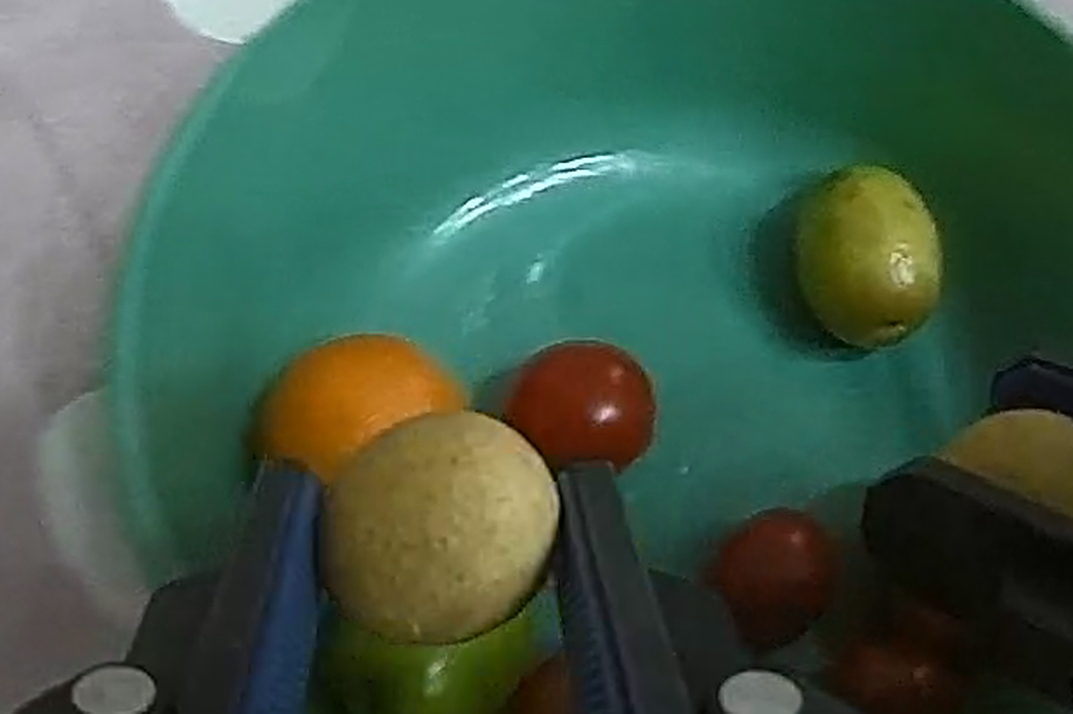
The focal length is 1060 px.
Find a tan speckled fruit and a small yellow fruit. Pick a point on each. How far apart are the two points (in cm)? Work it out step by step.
Tan speckled fruit: pixel (442, 515), depth ~ 10.6 cm
Small yellow fruit: pixel (1049, 460), depth ~ 11.6 cm
Difference across the image ~ 7.6 cm
Depth difference = 11.6 - 10.6 = 1.0 cm
Straight-line distance = sqrt(difference across the image**2 + depth difference**2) = sqrt(7.6**2 + 1.0**2) = 7.7 cm
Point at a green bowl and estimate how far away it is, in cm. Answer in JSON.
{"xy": [557, 116], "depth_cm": 25.4}
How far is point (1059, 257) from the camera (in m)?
0.211
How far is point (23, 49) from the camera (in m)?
0.301
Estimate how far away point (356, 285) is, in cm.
23.2
